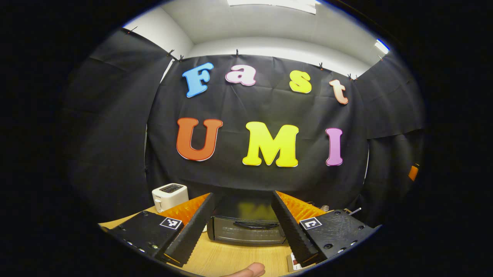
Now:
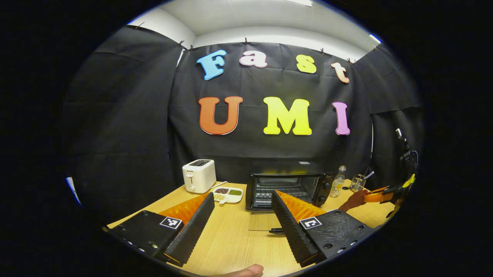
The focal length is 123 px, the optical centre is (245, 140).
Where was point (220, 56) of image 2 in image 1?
[207, 70]
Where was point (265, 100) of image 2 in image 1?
[247, 125]
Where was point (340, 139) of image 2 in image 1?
[329, 170]
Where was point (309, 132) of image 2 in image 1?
[295, 164]
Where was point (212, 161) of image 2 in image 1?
[184, 187]
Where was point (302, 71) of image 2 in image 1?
[294, 91]
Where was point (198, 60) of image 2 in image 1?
[184, 74]
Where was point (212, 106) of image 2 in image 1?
[190, 128]
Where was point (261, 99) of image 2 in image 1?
[244, 123]
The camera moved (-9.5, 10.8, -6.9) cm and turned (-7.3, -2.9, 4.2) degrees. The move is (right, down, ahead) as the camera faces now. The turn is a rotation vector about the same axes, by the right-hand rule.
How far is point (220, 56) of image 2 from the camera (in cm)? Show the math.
Match in image 1: (207, 70)
Lens distortion: too large to triangulate
Estimated depth ≈ 79.2 cm
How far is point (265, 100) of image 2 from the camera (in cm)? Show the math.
Match in image 1: (247, 125)
Lens distortion: too large to triangulate
Estimated depth ≈ 78.4 cm
